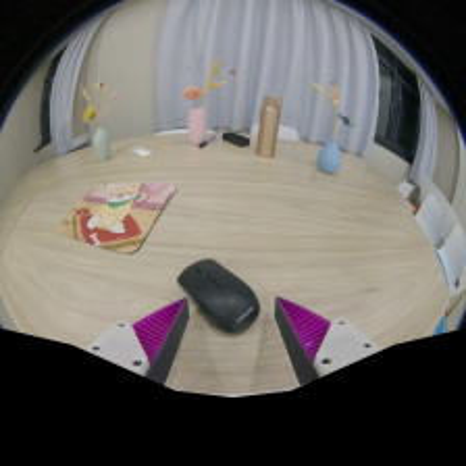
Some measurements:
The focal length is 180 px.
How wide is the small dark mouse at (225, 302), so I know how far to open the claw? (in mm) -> 56 mm.
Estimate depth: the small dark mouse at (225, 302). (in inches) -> 7.1 in.
